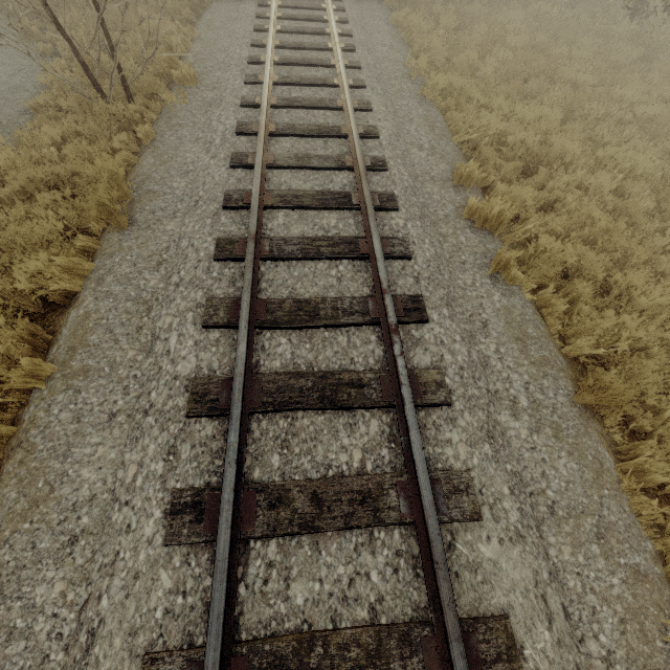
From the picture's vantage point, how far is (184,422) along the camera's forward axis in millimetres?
3049

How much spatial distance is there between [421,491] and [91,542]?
2.64 meters

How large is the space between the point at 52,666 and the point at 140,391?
6.53 feet

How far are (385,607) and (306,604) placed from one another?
58 centimetres

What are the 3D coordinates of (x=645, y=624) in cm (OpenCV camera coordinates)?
(240, 223, 259)

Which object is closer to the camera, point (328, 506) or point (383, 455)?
point (328, 506)

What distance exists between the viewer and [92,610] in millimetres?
2381

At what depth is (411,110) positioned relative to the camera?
6.95m

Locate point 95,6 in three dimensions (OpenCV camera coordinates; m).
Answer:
(-3.92, -5.38, 5.50)

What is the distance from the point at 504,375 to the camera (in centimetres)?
369

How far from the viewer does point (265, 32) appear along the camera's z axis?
8406 millimetres

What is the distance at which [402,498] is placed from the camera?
109 inches

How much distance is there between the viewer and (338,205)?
15.7 ft

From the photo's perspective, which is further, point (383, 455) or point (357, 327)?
point (357, 327)

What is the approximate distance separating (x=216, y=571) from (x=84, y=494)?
4.70ft

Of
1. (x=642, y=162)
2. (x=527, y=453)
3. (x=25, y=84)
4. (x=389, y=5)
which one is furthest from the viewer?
(x=389, y=5)

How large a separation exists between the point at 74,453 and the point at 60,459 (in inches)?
4.7

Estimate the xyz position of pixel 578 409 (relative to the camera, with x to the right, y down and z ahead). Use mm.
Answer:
(2603, 800, 3582)

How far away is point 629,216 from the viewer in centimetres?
592

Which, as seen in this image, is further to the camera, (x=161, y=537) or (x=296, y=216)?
(x=296, y=216)

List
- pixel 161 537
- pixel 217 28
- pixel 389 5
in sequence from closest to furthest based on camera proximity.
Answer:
pixel 161 537, pixel 217 28, pixel 389 5

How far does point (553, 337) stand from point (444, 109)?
6247mm

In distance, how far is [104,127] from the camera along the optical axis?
247 inches
